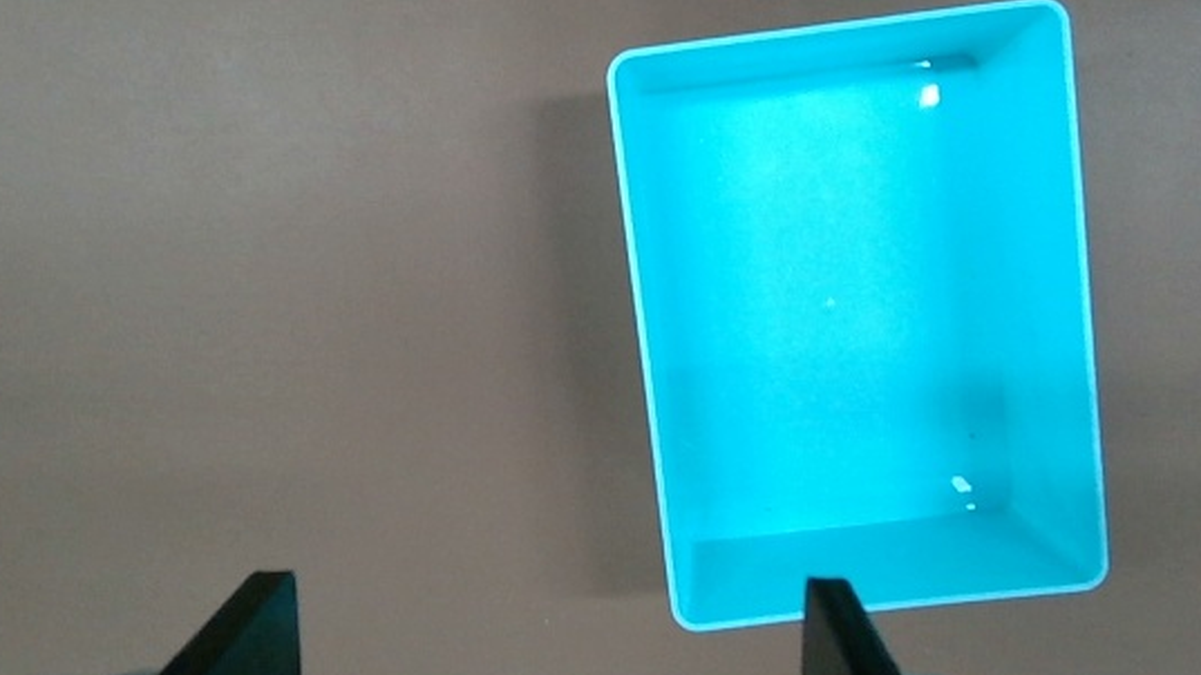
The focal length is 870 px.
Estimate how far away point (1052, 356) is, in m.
0.491
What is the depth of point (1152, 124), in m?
0.542
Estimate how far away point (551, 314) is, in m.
0.568
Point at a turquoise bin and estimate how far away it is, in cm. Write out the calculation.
Pixel: (651, 343)
Endpoints: (834, 23), (899, 609)
Size in pixels = sqrt((899 - 834)^2 + (609 - 23)^2) = 590 px
Actual size ≈ 31.9 cm
Distance from the camera = focal length * actual size / size in pixels = 870 * 31.9 / 590 = 47.0 cm
